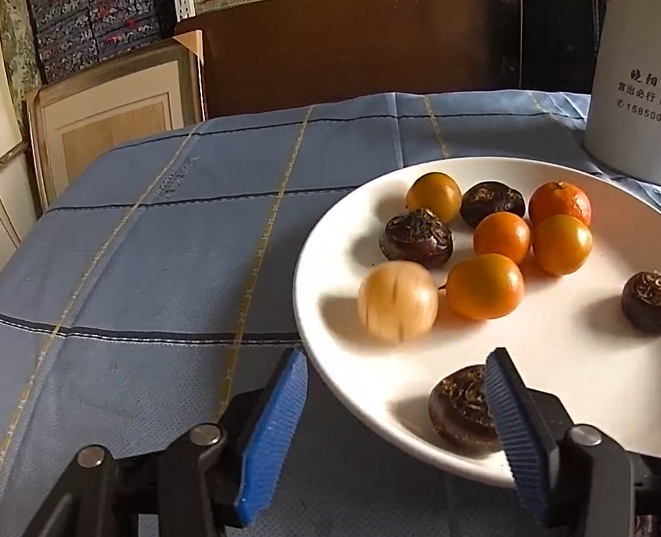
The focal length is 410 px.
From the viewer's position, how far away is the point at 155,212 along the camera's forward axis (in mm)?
360

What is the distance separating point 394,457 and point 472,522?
0.151 ft

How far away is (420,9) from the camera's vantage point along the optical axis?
900mm

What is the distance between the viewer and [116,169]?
460mm

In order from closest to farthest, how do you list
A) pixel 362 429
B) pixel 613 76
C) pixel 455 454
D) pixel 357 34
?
pixel 455 454 → pixel 362 429 → pixel 613 76 → pixel 357 34

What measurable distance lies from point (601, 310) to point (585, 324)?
0.059 ft

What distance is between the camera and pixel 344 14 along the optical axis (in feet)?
3.03

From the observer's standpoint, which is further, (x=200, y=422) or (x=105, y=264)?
(x=105, y=264)

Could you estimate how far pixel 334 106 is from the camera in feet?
1.68

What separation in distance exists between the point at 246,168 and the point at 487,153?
0.815 ft

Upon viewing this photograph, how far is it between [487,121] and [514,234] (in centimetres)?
28.6

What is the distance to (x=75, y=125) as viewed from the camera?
1004 millimetres

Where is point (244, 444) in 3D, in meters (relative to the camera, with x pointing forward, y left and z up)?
(0.079, 0.019, -0.037)

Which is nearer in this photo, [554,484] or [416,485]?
[554,484]

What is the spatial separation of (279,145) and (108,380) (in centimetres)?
31.3

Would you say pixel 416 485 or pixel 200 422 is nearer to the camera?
pixel 416 485

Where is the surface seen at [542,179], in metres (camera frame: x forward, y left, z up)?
(0.279, -0.164, 0.070)

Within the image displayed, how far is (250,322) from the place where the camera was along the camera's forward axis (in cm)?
24.2

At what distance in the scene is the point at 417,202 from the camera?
262 millimetres

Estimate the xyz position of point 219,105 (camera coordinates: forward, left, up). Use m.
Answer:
(1.054, 0.326, 0.452)

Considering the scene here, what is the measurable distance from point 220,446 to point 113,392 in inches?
6.89

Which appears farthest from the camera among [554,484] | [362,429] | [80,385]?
[80,385]

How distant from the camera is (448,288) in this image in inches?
8.02
